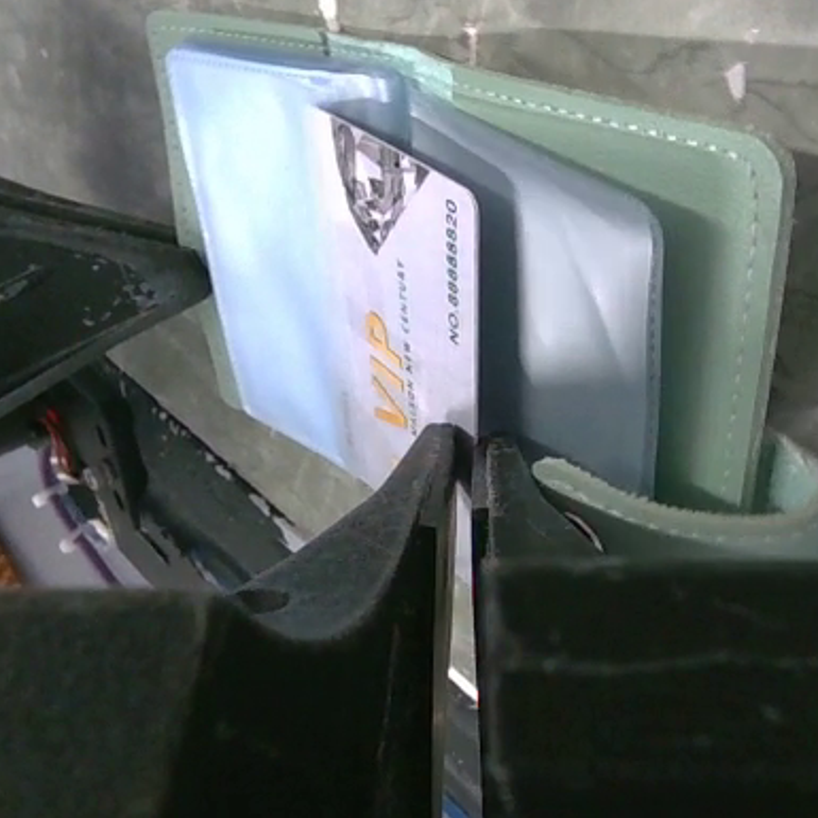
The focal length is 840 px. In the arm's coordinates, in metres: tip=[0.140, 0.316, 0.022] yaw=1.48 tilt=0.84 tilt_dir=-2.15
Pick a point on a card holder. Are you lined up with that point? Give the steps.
Card holder: pixel (740, 489)
Where the gripper would land if lowered vertically: (537, 409)
Offset right in the picture ≈ 0.047 m
Offset up in the picture ≈ 0.013 m, after correcting for the viewing angle (in raw pixels, the point is below the landing spot)
Picture right, in the arm's axes = (cos(yaw), sin(yaw)) = (cos(1.48), sin(1.48)) = (0.091, 0.996)
Picture up, in the arm's axes = (-sin(yaw), cos(yaw)) = (-0.996, 0.091)
Move = offset right × picture right + offset up × picture up = 0.047 × (0.091, 0.996) + 0.013 × (-0.996, 0.091) = (-0.009, 0.048) m
New position = tip + move = (0.140, 0.316) + (-0.009, 0.048) = (0.131, 0.364) m
Distance to move = √((-0.009)² + 0.048²) = 0.049 m
Lined up (within 0.02 m)? 0.049 ≥ 0.02, so no
